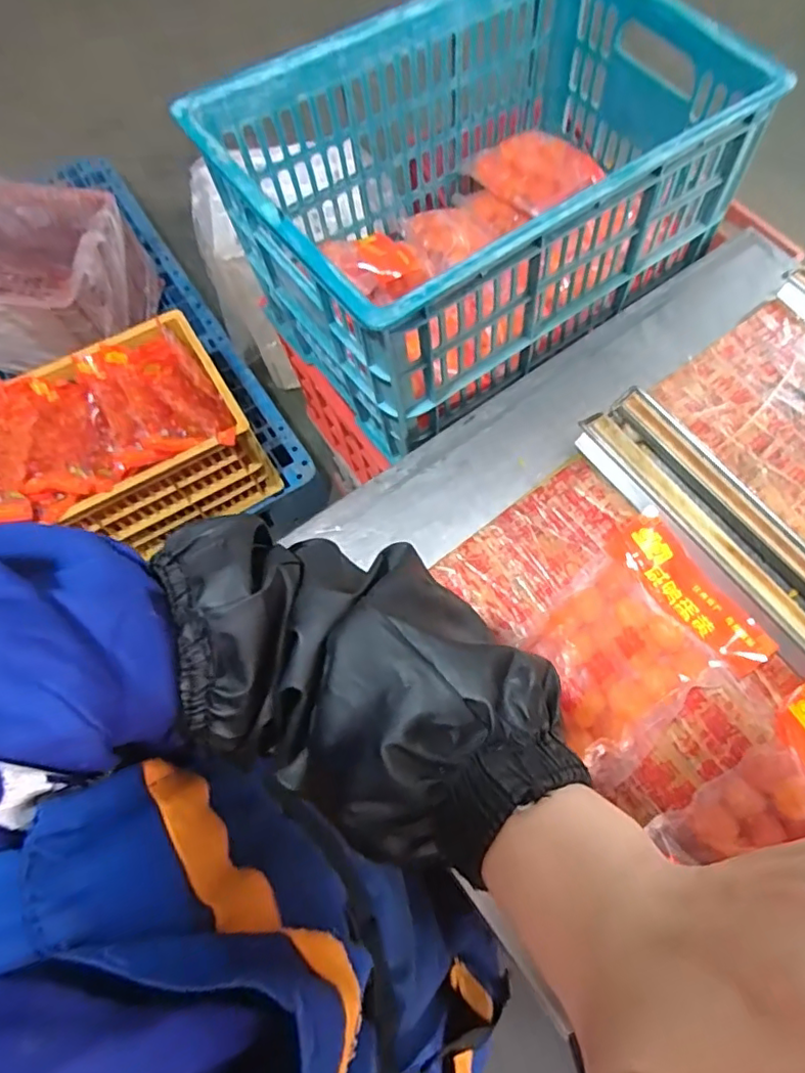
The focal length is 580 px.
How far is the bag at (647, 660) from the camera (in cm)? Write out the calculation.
Edges: (568, 744), (739, 607)
Real span ≈ 17.5 cm
Span in pixels = √((739 - 568)² + (744 - 607)²) = 219 px
Depth = focal length × real span / span in pixels = 580 × 17.5 / 219 = 46.3 cm
